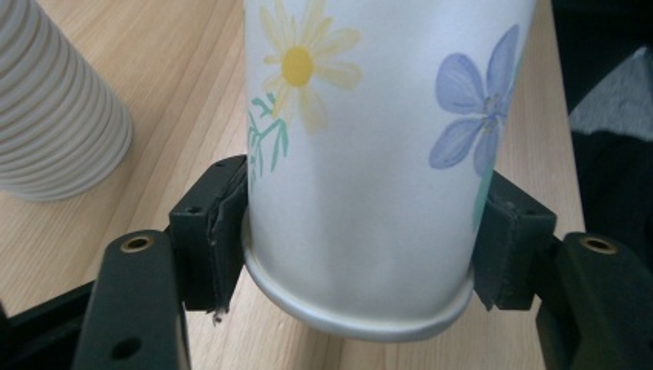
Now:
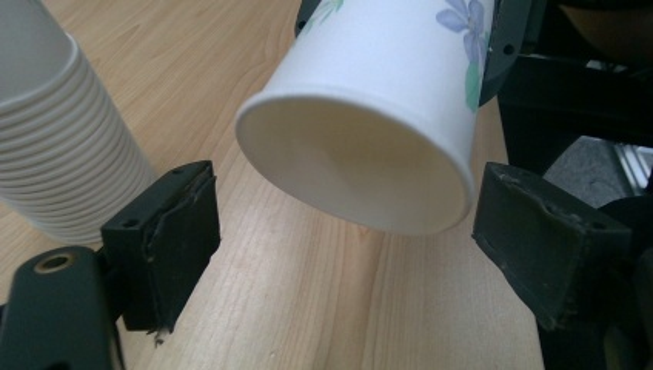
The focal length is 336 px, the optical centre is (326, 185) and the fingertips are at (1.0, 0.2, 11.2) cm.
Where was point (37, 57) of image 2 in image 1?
out of view
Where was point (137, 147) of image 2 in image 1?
[103, 81]
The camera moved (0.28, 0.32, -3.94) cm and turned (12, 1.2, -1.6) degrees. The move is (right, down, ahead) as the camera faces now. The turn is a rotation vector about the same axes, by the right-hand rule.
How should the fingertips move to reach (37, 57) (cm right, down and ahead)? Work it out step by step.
Same point in image 1: out of view, so can't triangulate
Depth by eye ≈ 13.4 cm
Right of the camera ≈ -11.7 cm
Down from the camera ≈ -5.1 cm
From the fingertips = (right, down, depth) − fingertips = (-11.7, -5.1, 13.4) − (1.0, 0.2, 11.2) = (-12.7, -5.3, 2.2) cm
Is that point where the fingertips would close? no
